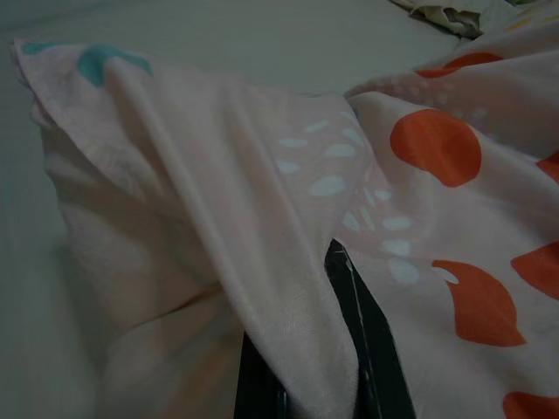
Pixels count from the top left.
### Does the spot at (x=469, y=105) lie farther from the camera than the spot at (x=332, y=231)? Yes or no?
Yes.

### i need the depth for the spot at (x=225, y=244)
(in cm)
Somewhere near 7.3 centimetres.

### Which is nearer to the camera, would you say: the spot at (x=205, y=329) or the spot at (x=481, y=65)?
The spot at (x=205, y=329) sits closer.

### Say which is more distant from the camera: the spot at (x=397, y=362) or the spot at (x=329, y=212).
That would be the spot at (x=329, y=212).

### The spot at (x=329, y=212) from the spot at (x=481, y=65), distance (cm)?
It comes to 12.2 centimetres.

